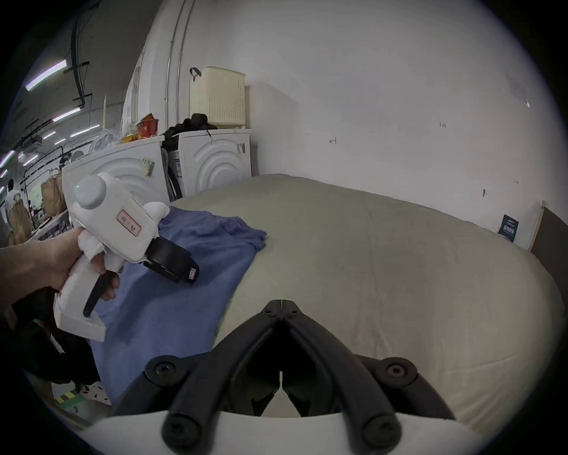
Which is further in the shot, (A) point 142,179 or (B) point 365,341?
(A) point 142,179

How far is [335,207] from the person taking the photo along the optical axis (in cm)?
59.4

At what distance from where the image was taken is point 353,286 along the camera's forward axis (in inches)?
10.13

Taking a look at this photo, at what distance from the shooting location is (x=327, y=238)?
39.5cm

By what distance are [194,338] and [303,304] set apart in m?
0.17

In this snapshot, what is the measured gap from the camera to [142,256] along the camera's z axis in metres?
0.20

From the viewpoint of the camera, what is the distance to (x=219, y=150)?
933mm

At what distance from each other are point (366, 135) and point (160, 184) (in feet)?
3.74

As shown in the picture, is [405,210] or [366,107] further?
[366,107]

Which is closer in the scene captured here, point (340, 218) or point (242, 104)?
point (340, 218)

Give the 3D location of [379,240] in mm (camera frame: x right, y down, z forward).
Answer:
(241, 33, 382)

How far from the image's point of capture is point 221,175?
1.01 meters

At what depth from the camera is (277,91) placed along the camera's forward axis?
95.7 centimetres

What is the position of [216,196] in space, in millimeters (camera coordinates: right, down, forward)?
(-305, -143, 718)

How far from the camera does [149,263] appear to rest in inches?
8.65

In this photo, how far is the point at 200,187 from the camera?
0.90 meters

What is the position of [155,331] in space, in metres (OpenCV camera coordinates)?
(-0.195, 0.156, 0.173)

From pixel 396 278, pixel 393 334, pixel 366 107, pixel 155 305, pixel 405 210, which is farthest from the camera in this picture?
pixel 366 107

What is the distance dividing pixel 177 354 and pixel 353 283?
29.2 centimetres

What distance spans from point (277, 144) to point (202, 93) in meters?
0.67

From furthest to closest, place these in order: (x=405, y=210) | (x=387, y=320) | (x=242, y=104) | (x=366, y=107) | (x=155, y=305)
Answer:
(x=242, y=104), (x=366, y=107), (x=405, y=210), (x=155, y=305), (x=387, y=320)

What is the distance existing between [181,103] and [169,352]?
6.606ft

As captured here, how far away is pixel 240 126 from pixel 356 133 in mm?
846
